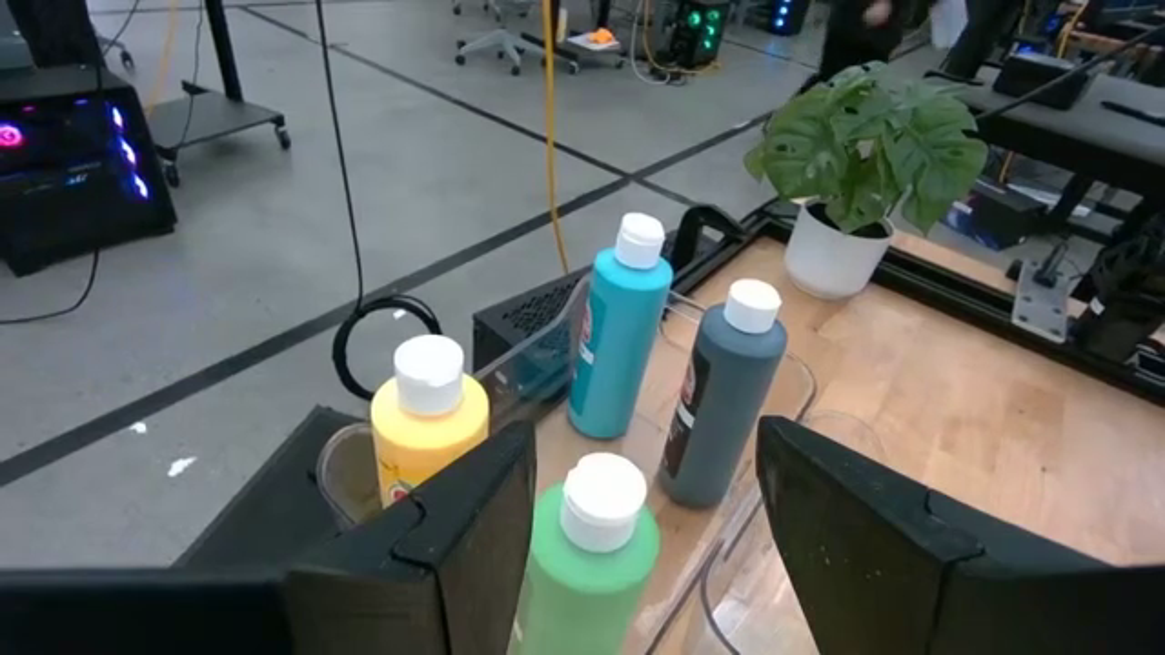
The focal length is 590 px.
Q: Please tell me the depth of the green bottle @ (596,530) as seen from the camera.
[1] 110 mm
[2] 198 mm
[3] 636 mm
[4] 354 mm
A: 2
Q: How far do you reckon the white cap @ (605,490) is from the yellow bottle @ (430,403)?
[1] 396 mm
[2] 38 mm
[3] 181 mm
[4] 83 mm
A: 4
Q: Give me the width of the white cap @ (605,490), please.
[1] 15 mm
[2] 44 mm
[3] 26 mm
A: 3
